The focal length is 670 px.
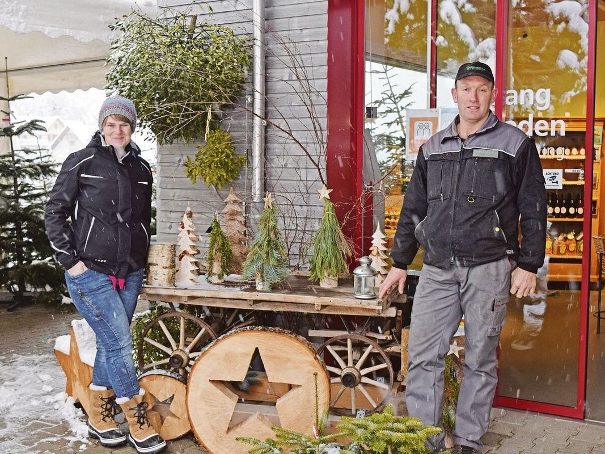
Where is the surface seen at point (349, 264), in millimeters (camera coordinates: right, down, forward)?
(368, 291, 5234)

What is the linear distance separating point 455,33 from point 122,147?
2481 millimetres

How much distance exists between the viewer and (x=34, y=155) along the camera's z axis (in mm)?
9187

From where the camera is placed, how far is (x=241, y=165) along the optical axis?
5462 mm

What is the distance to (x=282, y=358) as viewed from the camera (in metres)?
4.04

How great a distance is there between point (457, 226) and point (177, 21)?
3051 millimetres

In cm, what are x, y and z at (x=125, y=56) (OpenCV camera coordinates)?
(-140, -135, 523)

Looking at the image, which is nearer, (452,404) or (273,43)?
(452,404)

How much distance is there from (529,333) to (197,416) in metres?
2.35

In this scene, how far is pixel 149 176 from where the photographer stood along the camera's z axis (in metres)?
4.35

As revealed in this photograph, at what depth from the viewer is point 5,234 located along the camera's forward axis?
8813mm

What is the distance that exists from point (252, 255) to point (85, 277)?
110 centimetres

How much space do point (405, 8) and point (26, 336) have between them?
502 cm

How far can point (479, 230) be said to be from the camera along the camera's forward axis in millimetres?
3649

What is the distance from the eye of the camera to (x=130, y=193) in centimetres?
413

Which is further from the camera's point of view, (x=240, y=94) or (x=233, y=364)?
(x=240, y=94)

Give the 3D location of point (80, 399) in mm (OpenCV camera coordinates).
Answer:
(-1529, 1190, 4555)

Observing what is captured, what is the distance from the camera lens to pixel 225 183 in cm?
557

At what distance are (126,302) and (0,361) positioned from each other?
2.51 meters

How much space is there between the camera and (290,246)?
5.19 m

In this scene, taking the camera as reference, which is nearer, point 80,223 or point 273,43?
point 80,223

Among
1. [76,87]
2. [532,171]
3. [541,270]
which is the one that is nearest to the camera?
[532,171]

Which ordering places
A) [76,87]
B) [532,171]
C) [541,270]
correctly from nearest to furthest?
1. [532,171]
2. [541,270]
3. [76,87]
